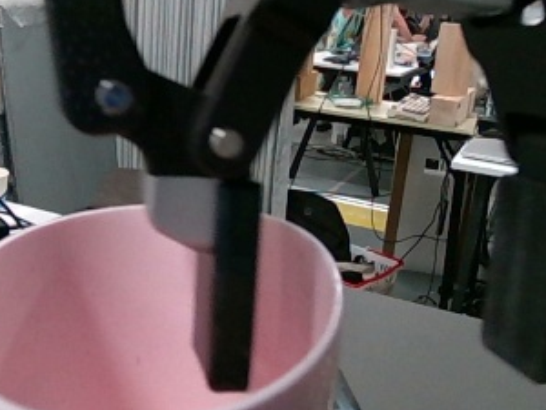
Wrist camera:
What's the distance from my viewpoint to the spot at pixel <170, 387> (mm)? About 166 mm from the camera.
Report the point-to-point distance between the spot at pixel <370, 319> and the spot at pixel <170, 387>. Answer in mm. About 927 mm apart.
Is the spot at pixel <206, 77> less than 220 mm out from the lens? yes
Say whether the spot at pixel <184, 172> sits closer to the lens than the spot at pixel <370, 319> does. yes
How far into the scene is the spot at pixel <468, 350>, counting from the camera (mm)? It's roughly 1011 mm from the lens.
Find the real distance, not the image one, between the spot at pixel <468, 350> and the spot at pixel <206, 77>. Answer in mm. Straight line: 951 mm.
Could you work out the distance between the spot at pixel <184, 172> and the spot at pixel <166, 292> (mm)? Just about 46 mm.
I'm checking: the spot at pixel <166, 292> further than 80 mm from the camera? yes
